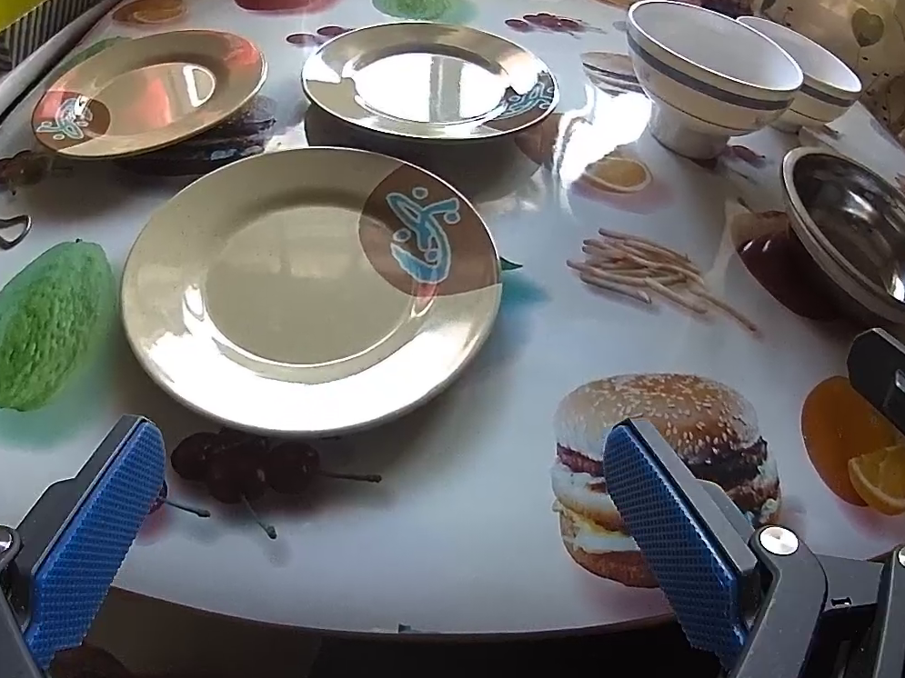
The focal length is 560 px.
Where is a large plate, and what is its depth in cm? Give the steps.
Pixel: (304, 290)
Endpoints: (122, 291), (500, 291)
Apparent size = 500 - 122 = 378 px
Physical size ≈ 14.5 cm
Distance from the camera = focal length * physical size / apparent size = 560 * 14.5 / 378 = 21.5 cm
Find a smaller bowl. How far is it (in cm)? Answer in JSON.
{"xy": [855, 204], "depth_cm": 24.3}
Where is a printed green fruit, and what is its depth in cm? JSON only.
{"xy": [46, 318], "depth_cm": 20.8}
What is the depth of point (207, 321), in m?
0.205
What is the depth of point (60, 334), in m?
0.202
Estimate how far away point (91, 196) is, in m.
0.260
